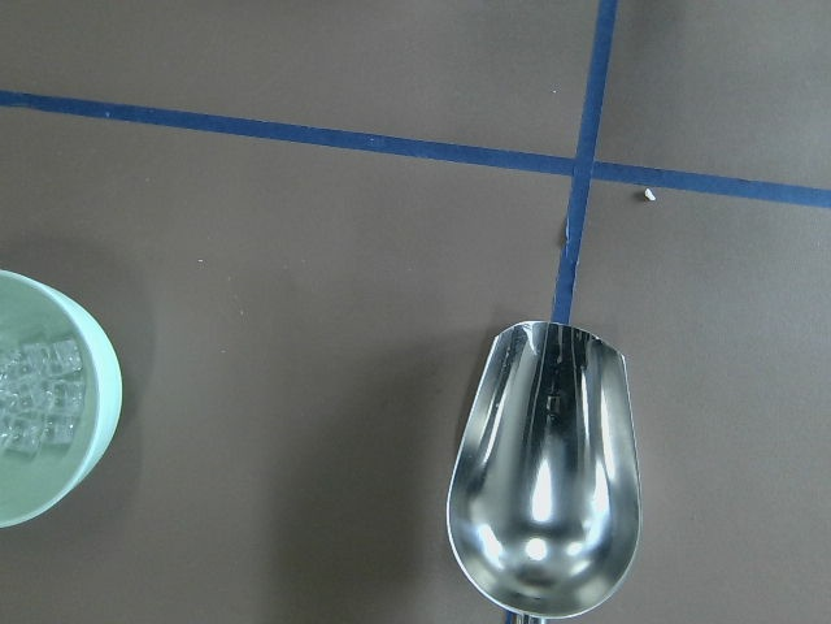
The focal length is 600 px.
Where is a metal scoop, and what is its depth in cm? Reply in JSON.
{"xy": [543, 501], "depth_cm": 31.7}
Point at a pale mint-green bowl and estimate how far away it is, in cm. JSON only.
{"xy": [35, 481], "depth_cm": 34.0}
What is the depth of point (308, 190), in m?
0.355
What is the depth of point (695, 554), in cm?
33.3
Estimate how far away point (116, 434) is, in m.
0.363
